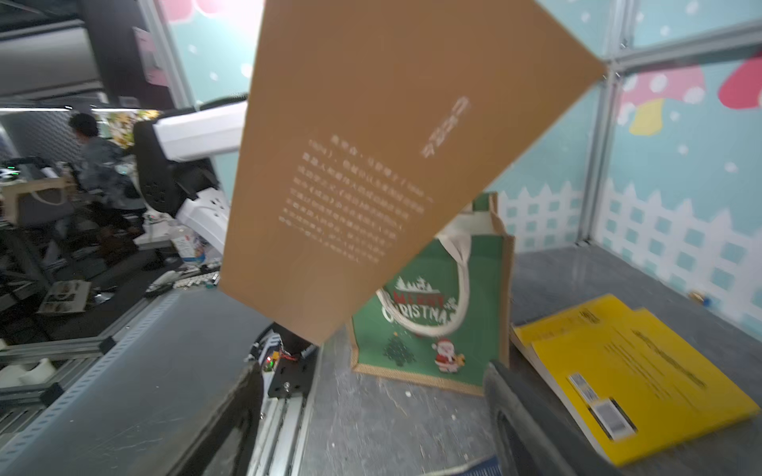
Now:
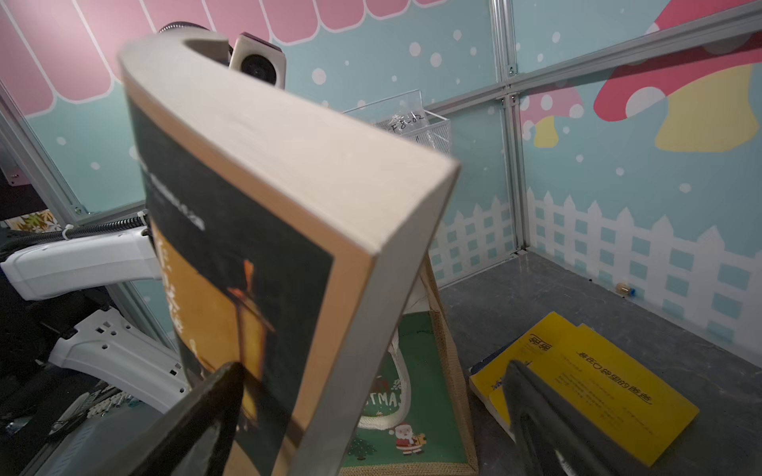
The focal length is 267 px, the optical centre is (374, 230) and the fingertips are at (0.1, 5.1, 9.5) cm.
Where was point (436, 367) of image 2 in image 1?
[494, 291]
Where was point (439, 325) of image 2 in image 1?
[510, 251]
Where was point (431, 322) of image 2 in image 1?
[503, 246]
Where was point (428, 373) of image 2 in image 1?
[484, 296]
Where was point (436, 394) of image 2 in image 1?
[487, 317]
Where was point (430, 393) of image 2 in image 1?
[481, 316]
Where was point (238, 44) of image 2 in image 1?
out of view
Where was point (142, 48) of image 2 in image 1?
out of view
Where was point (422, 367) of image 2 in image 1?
[482, 292]
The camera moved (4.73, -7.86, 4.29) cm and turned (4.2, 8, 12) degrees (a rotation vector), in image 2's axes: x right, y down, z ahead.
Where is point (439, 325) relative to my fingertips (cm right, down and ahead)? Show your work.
In image 1: (510, 251)
Lens distortion: small
With the camera's turn undone = (510, 251) rotated by (-4.2, -8, -12) degrees = (470, 245)
Parallax in y = 245 - 325 = -80 px
Pixels from centre = 245 - 230 = 15 px
Depth = (focal length * move down - pixels from centre * move ahead) / parallax = (267 * (-7.86) - 15 * 4.29) / (-80) = (-2098.62 - 64.35) / (-80) = -2162.97 / (-80) = 27.0 cm
Right of the camera: about 6.6 cm
Down from the camera: about 9.0 cm
From the fingertips = (right, down, depth) - fingertips = (6.6, 9.0, 27.0) - (0.1, 5.1, 9.5) = (6.5, 3.9, 17.5) cm
Between the fingers? no
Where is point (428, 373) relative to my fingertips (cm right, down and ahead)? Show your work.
In image 1: (484, 296)
Lens distortion: small
With the camera's turn undone = (484, 296) rotated by (-4.2, -8, -12) degrees = (457, 293)
Parallax in y = 293 - 373 = -80 px
Pixels from centre = 293 - 230 = 63 px
Depth = (focal length * move down - pixels from centre * move ahead) / parallax = (267 * (-7.86) - 63 * 4.29) / (-80) = (-2098.62 - 270.27) / (-80) = -2368.89 / (-80) = 29.6 cm
Right of the camera: about 6.0 cm
Down from the camera: about 14.8 cm
From the fingertips = (right, down, depth) - fingertips = (6.0, 14.8, 29.6) - (0.1, 5.1, 9.5) = (5.9, 9.7, 20.1) cm
Between the fingers? no
